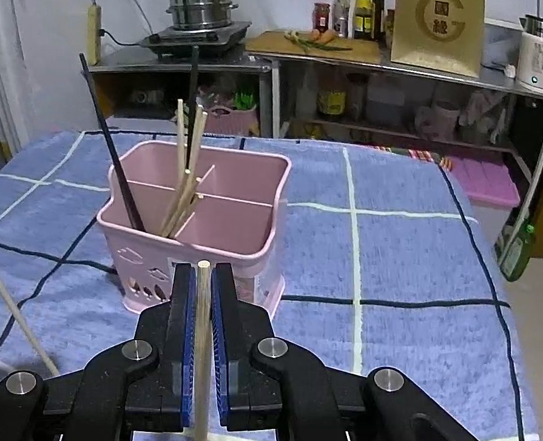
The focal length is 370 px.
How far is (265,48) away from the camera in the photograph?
44.00 inches

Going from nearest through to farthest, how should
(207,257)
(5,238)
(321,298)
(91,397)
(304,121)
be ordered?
1. (91,397)
2. (207,257)
3. (321,298)
4. (5,238)
5. (304,121)

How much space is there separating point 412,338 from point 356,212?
0.199m

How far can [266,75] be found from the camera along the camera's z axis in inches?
44.89

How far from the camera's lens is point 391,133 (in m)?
1.435

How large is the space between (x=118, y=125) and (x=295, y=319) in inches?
52.39

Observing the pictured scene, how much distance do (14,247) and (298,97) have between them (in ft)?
4.215

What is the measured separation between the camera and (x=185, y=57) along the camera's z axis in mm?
1186

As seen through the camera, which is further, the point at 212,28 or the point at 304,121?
the point at 304,121

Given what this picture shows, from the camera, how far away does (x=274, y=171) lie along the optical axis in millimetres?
317

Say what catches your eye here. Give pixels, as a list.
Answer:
- pink divided caddy (256, 254)

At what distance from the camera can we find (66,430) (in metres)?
0.053

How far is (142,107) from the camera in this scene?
55.28 inches

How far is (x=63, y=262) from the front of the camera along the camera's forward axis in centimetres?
38.3

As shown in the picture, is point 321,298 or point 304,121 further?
point 304,121

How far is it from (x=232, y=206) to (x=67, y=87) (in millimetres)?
1227

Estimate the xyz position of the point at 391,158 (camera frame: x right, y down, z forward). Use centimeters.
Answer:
(19.7, -9.5, 57.9)

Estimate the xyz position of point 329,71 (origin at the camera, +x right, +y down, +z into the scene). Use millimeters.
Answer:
(249, -581, 1395)
